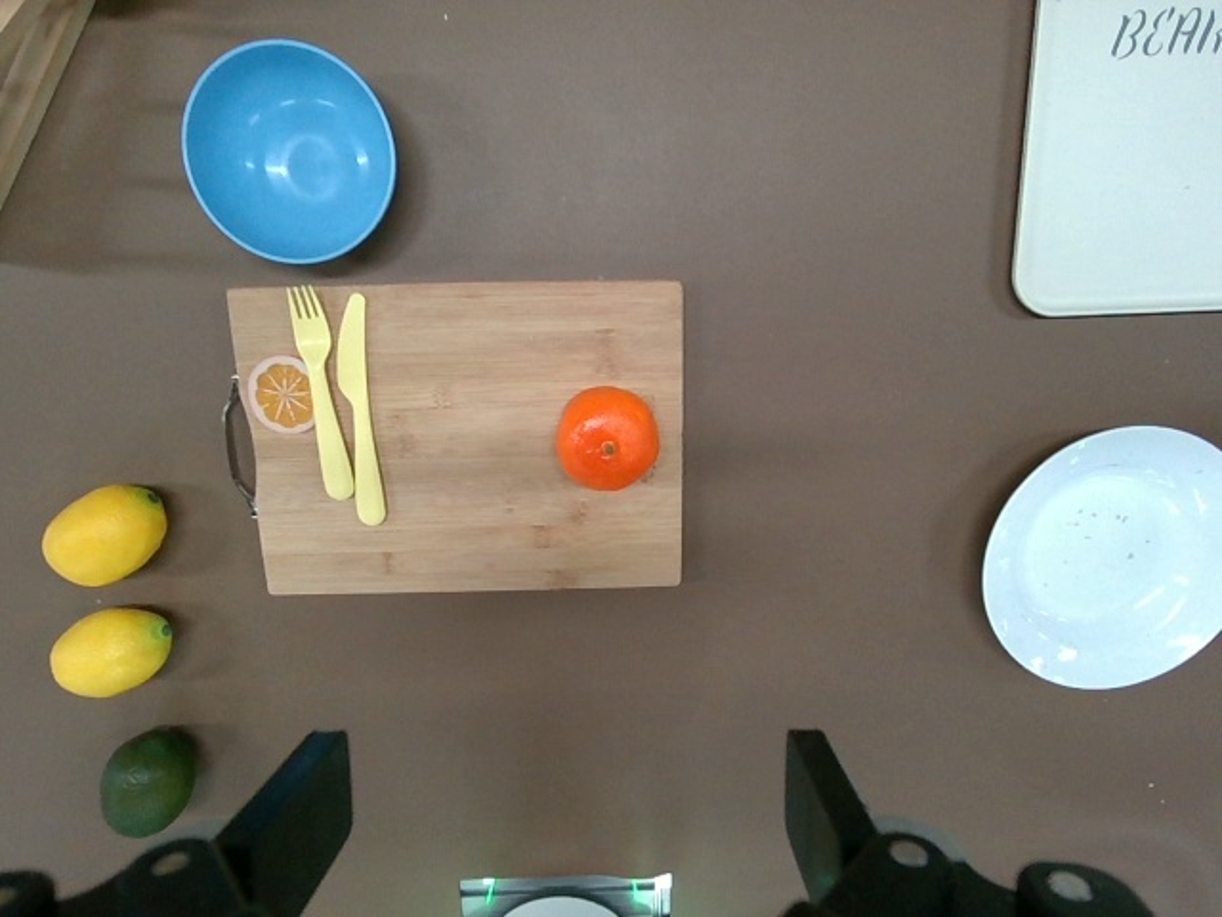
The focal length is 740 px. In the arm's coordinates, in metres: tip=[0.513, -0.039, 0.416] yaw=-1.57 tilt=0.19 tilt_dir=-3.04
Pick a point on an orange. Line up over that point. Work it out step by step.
Orange: at (608, 428)
Where the gripper would land: (591, 419)
Offset right in the picture ≈ 0.011 m
Offset up in the picture ≈ -0.007 m
Picture right, in the arm's axes = (cos(yaw), sin(yaw)) = (cos(-1.57), sin(-1.57)) = (0.001, -1.000)
Picture up, in the arm's axes = (-sin(yaw), cos(yaw)) = (1.000, 0.001)
Move = offset right · picture right + offset up · picture up = 0.011 · (0.001, -1.000) + (-0.007) · (1.000, 0.001) = (-0.007, -0.011) m
New position = tip + move = (0.513, -0.039) + (-0.007, -0.011) = (0.506, -0.050) m
Distance to move = √((-0.007)² + (-0.011)²) = 0.013 m
Already lined up (within 0.02 m)? 0.013 < 0.02, so yes
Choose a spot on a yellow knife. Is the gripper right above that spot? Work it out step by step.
Yellow knife: at (350, 358)
Where the gripper would land: (591, 419)
Offset right in the picture ≈ -0.175 m
Offset up in the picture ≈ 0.039 m
Picture right, in the arm's axes = (cos(yaw), sin(yaw)) = (cos(-1.57), sin(-1.57)) = (0.001, -1.000)
Picture up, in the arm's axes = (-sin(yaw), cos(yaw)) = (1.000, 0.001)
Move = offset right · picture right + offset up · picture up = -0.175 · (0.001, -1.000) + 0.039 · (1.000, 0.001) = (0.039, 0.175) m
New position = tip + move = (0.513, -0.039) + (0.039, 0.175) = (0.552, 0.136) m
Distance to move = √(0.039² + 0.175²) = 0.179 m
Lined up (within 0.02 m)? 0.179 ≥ 0.02, so no
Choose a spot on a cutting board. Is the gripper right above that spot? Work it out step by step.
Cutting board: at (478, 363)
Where the gripper would land: (591, 419)
Offset right in the picture ≈ -0.083 m
Offset up in the picture ≈ 0.032 m
Picture right, in the arm's axes = (cos(yaw), sin(yaw)) = (cos(-1.57), sin(-1.57)) = (0.001, -1.000)
Picture up, in the arm's axes = (-sin(yaw), cos(yaw)) = (1.000, 0.001)
Move = offset right · picture right + offset up · picture up = -0.083 · (0.001, -1.000) + 0.032 · (1.000, 0.001) = (0.032, 0.083) m
New position = tip + move = (0.513, -0.039) + (0.032, 0.083) = (0.545, 0.044) m
Distance to move = √(0.032² + 0.083²) = 0.089 m
Lined up (within 0.02 m)? 0.089 ≥ 0.02, so no
